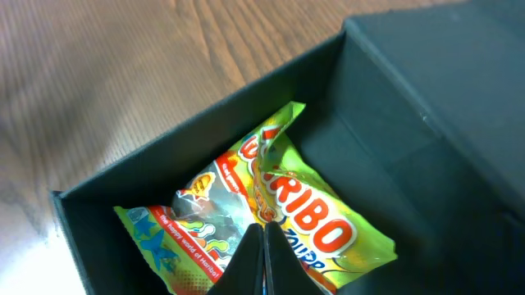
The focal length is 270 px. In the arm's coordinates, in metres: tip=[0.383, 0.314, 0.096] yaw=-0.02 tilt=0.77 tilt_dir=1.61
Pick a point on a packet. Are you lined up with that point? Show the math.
Packet: pixel (257, 187)
Going straight down, the gripper lands at: (269, 242)
Gap right in the picture ≈ -0.005 m
Gap up in the picture ≈ 0.032 m
Picture right, in the arm's axes = (cos(yaw), sin(yaw)) = (cos(-0.02), sin(-0.02)) = (1.000, -0.020)
Picture up, in the arm's axes = (-sin(yaw), cos(yaw)) = (0.020, 1.000)
Move = gap right × picture right + gap up × picture up = -0.005 × (1.000, -0.020) + 0.032 × (0.020, 1.000) = (-0.004, 0.032) m
New position = tip + move = (0.383, 0.314) + (-0.004, 0.032) = (0.379, 0.346) m
Distance to move = √((-0.004)² + 0.032²) = 0.032 m
Lined up (within 0.02 m)? 0.032 ≥ 0.02, so no
